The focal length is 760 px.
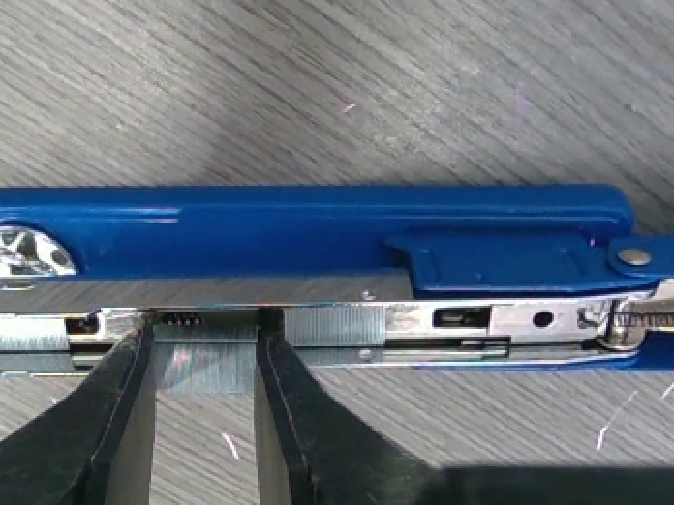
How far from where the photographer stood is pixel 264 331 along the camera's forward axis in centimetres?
14.5

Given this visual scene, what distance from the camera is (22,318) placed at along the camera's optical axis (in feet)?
0.481

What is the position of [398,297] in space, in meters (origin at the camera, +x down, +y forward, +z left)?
(0.009, 0.150, -0.011)

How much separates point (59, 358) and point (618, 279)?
11.1 cm

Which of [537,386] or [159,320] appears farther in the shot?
[537,386]

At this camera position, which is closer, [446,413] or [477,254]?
[477,254]

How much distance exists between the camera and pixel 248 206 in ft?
0.532

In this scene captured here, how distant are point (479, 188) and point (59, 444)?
0.109 metres

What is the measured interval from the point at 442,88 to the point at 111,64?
0.068 metres

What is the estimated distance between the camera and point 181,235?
16.4cm

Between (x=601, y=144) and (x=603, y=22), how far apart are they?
2.5 cm

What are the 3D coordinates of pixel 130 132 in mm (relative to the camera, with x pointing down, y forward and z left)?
(-26, 160, 44)

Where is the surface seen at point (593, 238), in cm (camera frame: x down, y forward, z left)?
(-0.3, 16.5, -5.2)

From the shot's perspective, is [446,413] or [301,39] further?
[446,413]

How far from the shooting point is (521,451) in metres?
0.207

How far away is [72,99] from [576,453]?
0.504 feet

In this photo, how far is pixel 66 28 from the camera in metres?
0.148

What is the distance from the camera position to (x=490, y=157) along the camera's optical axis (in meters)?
0.166

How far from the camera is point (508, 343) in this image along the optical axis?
158mm

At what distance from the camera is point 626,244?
15.7 centimetres

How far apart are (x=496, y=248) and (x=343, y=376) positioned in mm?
57
